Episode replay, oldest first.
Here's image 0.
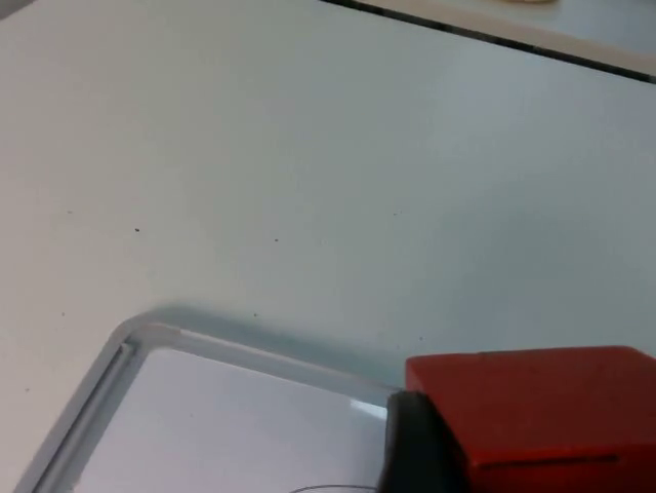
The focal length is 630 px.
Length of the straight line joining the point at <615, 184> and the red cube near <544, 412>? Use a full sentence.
The direct distance between the point at <615, 184> and the red cube near <544, 412> works out to 36.9 cm.
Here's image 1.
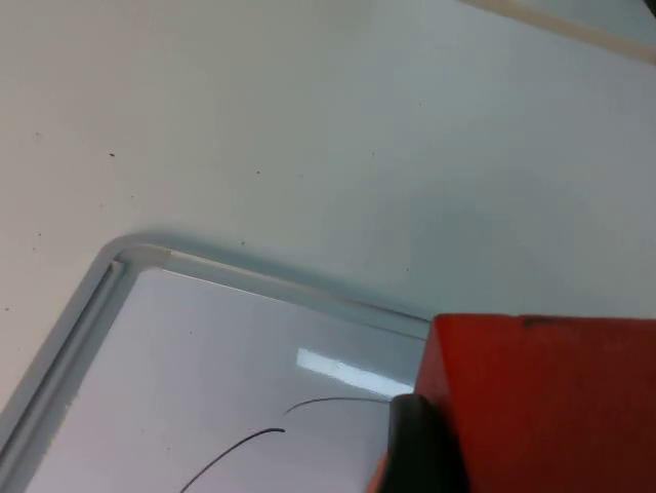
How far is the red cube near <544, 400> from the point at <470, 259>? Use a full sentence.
In the real scene, the red cube near <544, 400> and the point at <470, 259> are separated by 21.7 cm, point to point.
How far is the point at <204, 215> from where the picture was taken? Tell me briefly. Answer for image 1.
The scene depth at the point at <204, 215> is 30.1 cm.
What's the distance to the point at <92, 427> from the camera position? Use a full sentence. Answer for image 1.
In camera coordinates, the point at <92, 427> has a depth of 20.6 cm.
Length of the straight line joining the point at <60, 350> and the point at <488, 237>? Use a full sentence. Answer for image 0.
The Euclidean distance from the point at <60, 350> to the point at <488, 237> measures 23.4 cm.
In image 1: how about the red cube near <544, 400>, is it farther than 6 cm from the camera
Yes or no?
Yes
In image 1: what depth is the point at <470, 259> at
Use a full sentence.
Measured from the camera, the point at <470, 259> is 32.2 cm away.
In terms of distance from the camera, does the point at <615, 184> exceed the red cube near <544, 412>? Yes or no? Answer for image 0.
Yes
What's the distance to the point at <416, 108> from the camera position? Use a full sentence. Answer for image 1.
The range from the camera to the point at <416, 108> is 43.2 cm.
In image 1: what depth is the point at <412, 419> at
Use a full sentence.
The distance between the lens and the point at <412, 419> is 10.1 cm.
